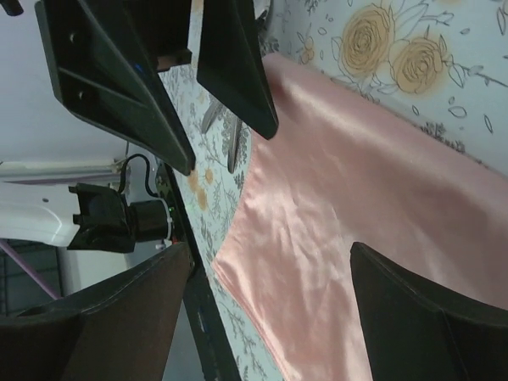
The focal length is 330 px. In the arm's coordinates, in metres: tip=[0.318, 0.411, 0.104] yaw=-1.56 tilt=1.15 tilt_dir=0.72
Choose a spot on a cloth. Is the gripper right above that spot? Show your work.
Cloth: pixel (348, 174)
Where the gripper would land: (383, 232)
Offset right in the picture: about -0.028 m
Offset up in the picture: about 0.033 m
Picture right, in the arm's axes = (cos(yaw), sin(yaw)) = (cos(-1.56), sin(-1.56)) = (0.011, -1.000)
Picture up, in the arm's axes = (-sin(yaw), cos(yaw)) = (1.000, 0.011)
Move = offset right * picture right + offset up * picture up = -0.028 * (0.011, -1.000) + 0.033 * (1.000, 0.011) = (0.033, 0.028) m
New position = tip + move = (0.318, 0.411) + (0.033, 0.028) = (0.351, 0.439) m
Length of the move = sqrt(0.033^2 + 0.028^2) = 0.043 m
Lined up (within 0.02 m)? 0.043 >= 0.02, so no
